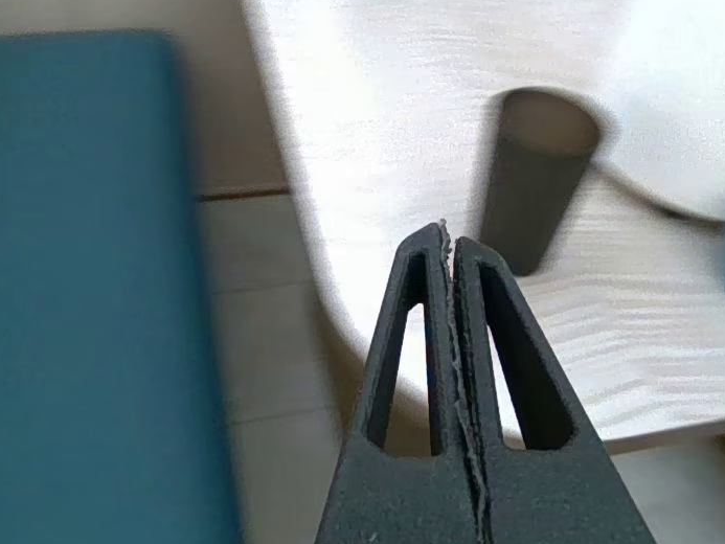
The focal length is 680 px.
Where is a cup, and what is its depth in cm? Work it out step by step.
Location: (531, 176)
Edge pixels: (488, 162), (573, 197)
Size in pixels = sqrt((573 - 488)^2 + (197 - 162)^2) = 92 px
Physical size ≈ 5.9 cm
Depth = focal length * physical size / size in pixels = 680 * 5.9 / 92 = 43.6 cm
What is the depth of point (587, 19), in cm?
84.7
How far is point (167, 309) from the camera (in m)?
0.863
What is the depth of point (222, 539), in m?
0.665
